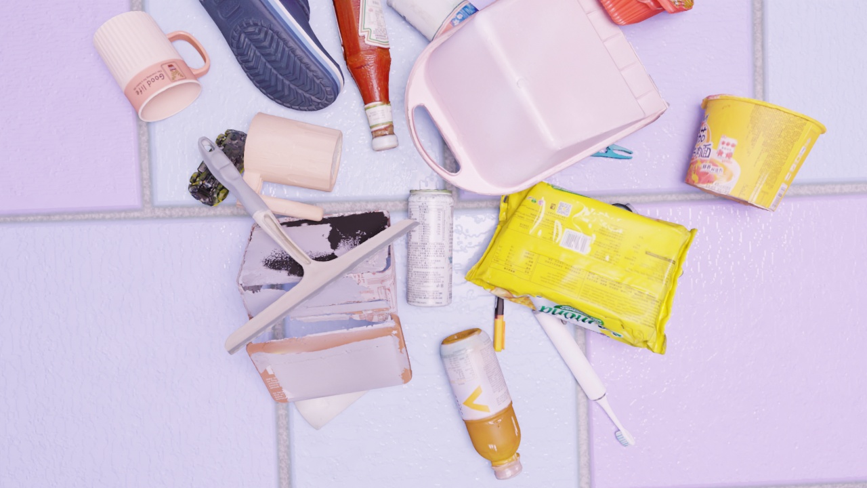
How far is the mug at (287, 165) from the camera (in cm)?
76.3
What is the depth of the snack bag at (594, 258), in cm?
74.5
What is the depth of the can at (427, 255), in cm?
78.6
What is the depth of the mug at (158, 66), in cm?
77.1
